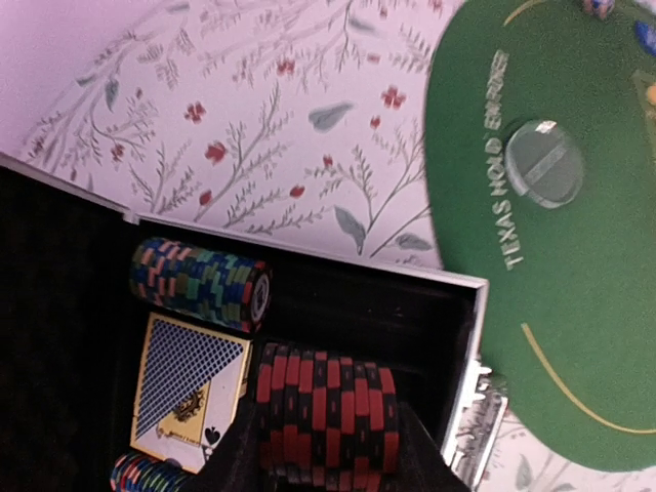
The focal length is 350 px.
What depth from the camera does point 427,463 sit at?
61 mm

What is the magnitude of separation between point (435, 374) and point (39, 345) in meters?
0.210

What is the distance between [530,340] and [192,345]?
205 millimetres

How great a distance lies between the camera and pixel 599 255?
19.3 cm

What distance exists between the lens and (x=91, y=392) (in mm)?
166

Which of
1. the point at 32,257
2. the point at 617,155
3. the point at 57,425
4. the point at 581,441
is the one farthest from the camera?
the point at 617,155

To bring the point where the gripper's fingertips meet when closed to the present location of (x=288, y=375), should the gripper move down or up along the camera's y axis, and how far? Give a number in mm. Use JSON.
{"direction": "up", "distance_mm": 17}

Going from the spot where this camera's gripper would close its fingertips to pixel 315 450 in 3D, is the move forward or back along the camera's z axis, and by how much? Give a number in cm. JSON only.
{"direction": "back", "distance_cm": 2.1}

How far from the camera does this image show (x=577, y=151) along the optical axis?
0.667 ft

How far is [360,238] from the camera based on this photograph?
0.210m

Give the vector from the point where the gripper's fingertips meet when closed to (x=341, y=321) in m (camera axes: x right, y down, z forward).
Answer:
(0.009, -0.009, 0.093)

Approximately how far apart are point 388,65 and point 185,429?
27.2cm

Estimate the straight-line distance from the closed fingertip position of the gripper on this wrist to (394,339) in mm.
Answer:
96

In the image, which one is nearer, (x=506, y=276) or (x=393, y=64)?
(x=506, y=276)

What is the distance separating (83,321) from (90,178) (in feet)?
0.412

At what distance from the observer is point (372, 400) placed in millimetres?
80

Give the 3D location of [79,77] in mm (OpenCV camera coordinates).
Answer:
(-234, -156, 250)

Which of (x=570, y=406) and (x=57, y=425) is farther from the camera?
(x=570, y=406)

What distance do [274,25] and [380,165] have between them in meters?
0.146

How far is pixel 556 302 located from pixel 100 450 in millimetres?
308

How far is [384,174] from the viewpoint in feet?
0.703

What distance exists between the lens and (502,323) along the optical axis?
19.3 cm

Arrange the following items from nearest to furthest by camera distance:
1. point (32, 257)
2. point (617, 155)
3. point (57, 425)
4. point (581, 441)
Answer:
point (32, 257)
point (57, 425)
point (581, 441)
point (617, 155)

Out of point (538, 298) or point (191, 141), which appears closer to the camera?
point (538, 298)

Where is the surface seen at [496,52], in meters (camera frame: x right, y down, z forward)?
(0.132, -0.146, 0.220)

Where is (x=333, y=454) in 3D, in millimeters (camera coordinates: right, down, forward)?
(2, 50, 72)

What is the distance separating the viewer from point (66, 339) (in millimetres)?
152
